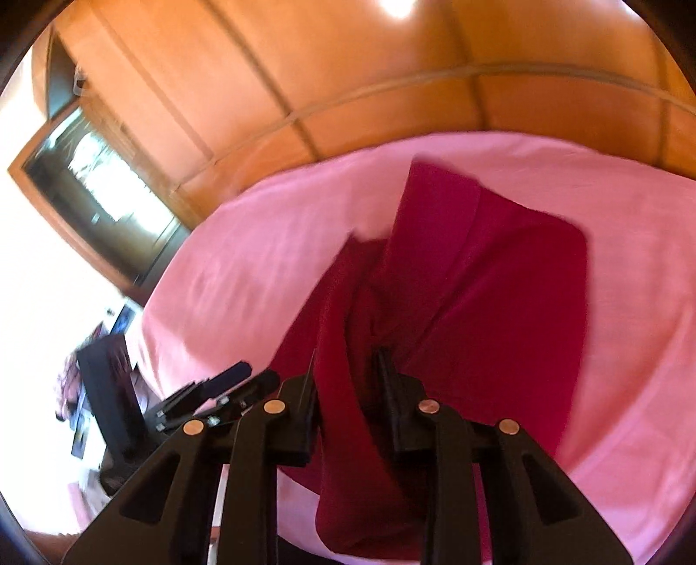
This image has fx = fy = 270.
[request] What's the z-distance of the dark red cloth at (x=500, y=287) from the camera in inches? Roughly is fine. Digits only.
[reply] 7
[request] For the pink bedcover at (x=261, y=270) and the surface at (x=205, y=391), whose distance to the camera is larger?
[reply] pink bedcover at (x=261, y=270)
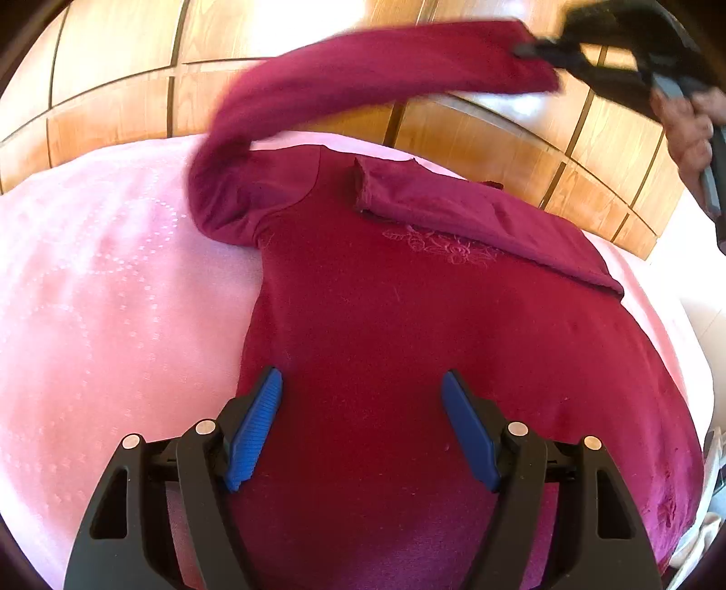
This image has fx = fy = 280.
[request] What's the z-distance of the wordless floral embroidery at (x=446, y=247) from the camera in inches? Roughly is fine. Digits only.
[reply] 8
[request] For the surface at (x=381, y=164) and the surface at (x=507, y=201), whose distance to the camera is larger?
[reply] surface at (x=507, y=201)
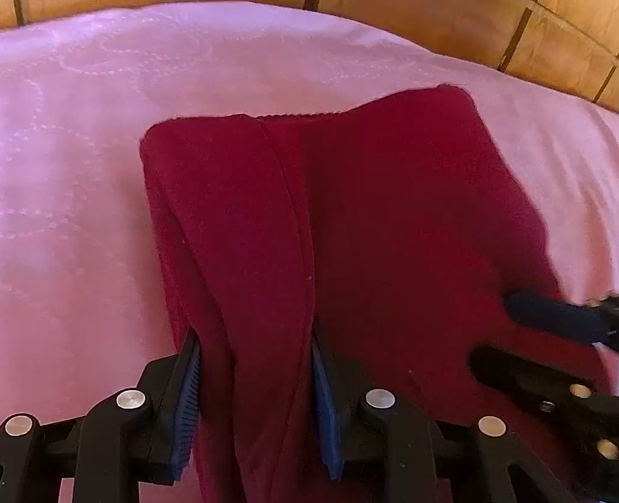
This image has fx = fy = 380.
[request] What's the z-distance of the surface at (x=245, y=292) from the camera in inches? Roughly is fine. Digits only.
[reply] 4
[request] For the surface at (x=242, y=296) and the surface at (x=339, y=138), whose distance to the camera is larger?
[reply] surface at (x=339, y=138)
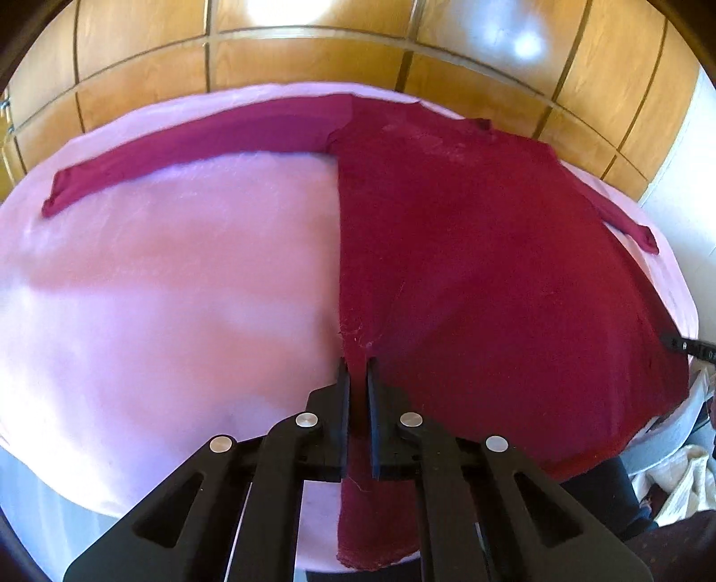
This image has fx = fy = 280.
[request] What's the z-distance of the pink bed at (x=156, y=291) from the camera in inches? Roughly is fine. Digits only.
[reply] 6
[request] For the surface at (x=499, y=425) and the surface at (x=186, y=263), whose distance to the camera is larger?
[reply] surface at (x=186, y=263)
